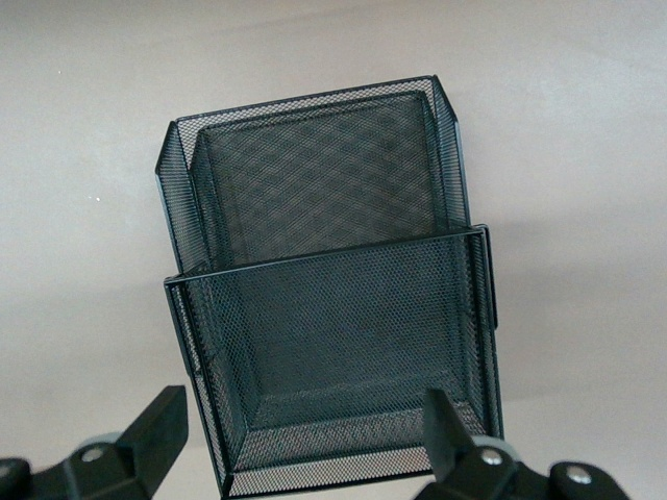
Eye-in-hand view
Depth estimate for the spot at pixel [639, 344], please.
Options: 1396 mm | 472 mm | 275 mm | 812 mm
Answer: 472 mm
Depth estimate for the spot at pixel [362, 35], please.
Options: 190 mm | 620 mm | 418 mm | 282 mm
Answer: 418 mm
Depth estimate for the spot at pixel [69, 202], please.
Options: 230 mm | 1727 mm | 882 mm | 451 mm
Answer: 451 mm
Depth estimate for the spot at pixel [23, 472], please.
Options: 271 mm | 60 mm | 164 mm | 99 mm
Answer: 99 mm
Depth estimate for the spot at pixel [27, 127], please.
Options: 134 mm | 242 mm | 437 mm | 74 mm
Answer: 437 mm
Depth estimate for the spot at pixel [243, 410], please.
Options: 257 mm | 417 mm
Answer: 417 mm
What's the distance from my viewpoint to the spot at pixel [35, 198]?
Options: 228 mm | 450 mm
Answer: 450 mm
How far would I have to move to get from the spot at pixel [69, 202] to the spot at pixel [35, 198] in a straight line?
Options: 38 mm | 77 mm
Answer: 38 mm
